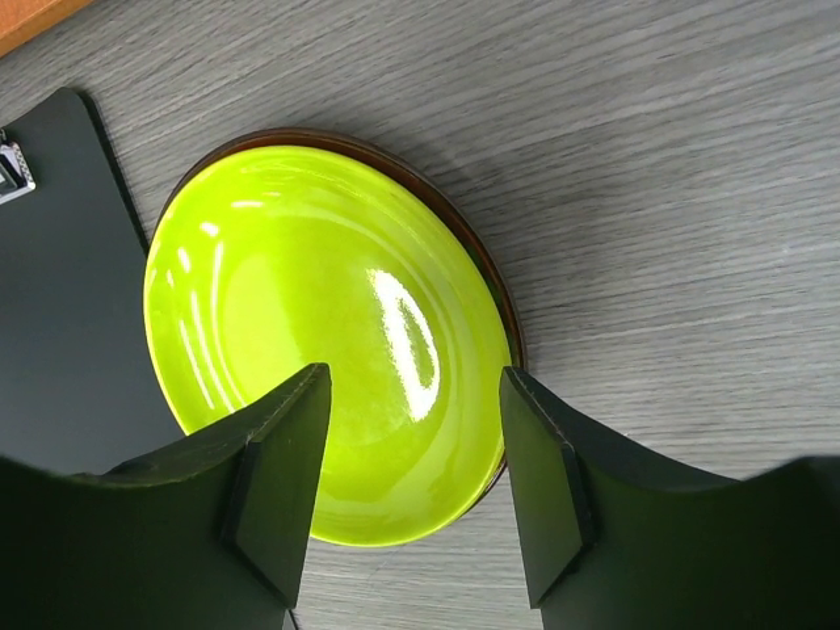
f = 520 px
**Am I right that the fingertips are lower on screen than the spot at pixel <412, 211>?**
Yes.

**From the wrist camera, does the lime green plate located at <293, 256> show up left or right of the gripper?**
Left.

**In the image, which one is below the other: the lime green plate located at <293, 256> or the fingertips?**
The fingertips.

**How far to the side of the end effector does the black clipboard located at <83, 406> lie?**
Left 185 millimeters.

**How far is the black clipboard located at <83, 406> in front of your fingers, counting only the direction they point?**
59 millimeters.

